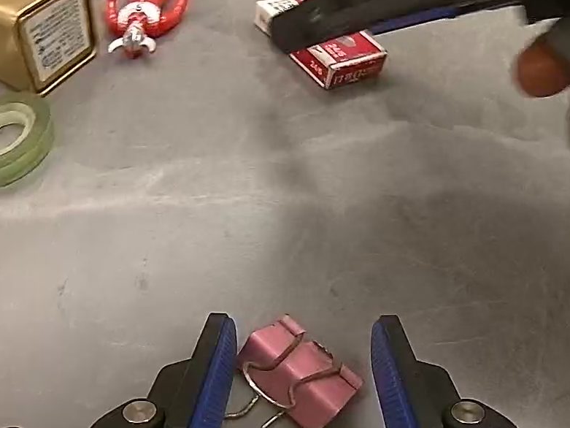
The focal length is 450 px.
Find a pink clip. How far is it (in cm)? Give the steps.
Pixel: (284, 366)
Endpoints: (270, 402), (320, 344)
Apparent span = √((320 − 270)² + (402 − 344)²) = 77 px
Real span ≈ 2.3 cm
Distance from the camera = focal length × real span ÷ apparent span = 450 × 2.3 ÷ 77 = 13.4 cm
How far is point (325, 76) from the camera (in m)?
0.204
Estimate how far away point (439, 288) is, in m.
0.154
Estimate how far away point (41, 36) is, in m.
0.162
